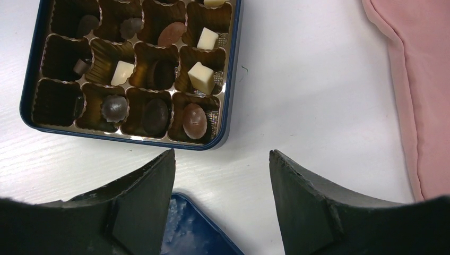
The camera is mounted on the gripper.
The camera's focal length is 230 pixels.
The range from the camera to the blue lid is 0.232 meters.
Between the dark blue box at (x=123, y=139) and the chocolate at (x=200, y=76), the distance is 0.088 meters.
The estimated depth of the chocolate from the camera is 0.210 meters.
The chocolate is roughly 0.027 meters across.
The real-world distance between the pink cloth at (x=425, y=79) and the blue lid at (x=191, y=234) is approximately 0.269 meters.
